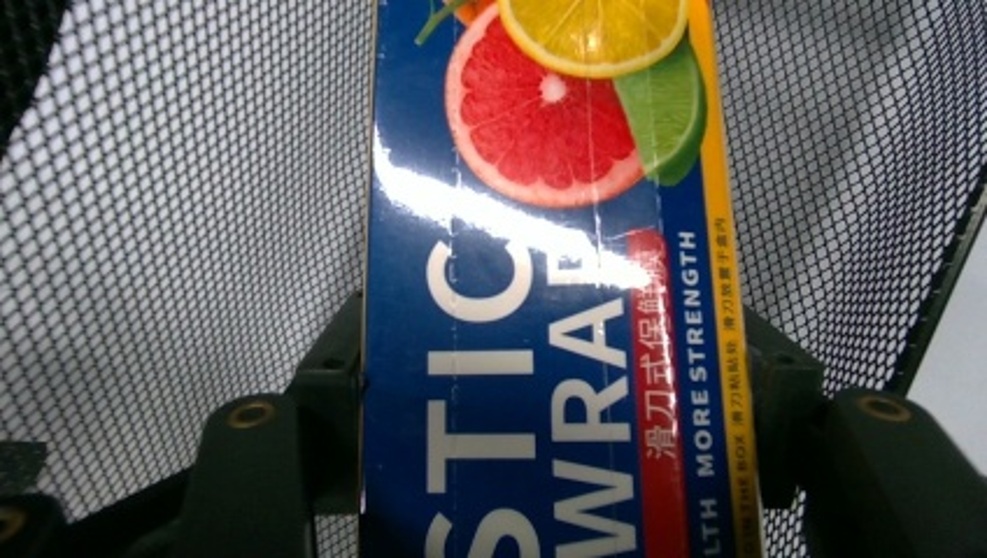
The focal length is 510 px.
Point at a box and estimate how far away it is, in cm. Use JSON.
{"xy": [559, 431], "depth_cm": 6.8}
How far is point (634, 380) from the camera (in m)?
0.069
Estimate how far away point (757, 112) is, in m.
0.181
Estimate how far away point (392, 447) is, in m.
0.070
